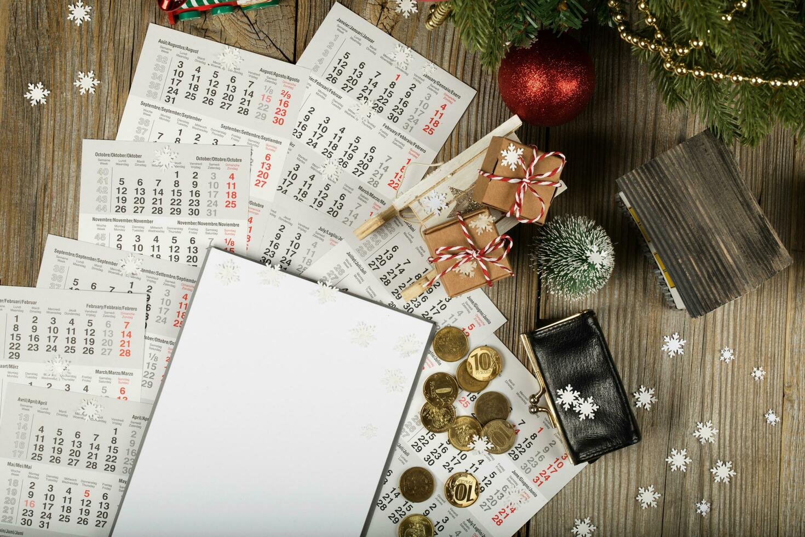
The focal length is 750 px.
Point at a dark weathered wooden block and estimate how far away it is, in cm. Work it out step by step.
Pixel: (703, 223)
Edge pixels: (662, 154), (745, 292)
Size in pixels = sqrt((745 - 662)^2 + (292 - 154)^2) = 161 px
Physical size: about 9.7 cm
Depth = focal length * physical size / size in pixels = 750 * 9.7 / 161 = 45.2 cm
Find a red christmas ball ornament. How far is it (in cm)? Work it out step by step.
Pixel: (547, 80)
Edge pixels: (503, 99), (592, 60)
Size in pixels = sqrt((592 - 503)^2 + (99 - 60)^2) = 97 px
Physical size: about 5.8 cm
Depth = focal length * physical size / size in pixels = 750 * 5.8 / 97 = 44.8 cm
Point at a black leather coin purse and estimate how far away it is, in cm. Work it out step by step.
Pixel: (581, 387)
Edge pixels: (554, 323), (607, 451)
Size in pixels = sqrt((607 - 554)^2 + (451 - 323)^2) = 139 px
Physical size: about 8.9 cm
Depth = focal length * physical size / size in pixels = 750 * 8.9 / 139 = 48.0 cm
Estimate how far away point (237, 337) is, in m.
0.49
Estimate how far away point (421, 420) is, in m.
0.50
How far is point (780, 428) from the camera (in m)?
0.51
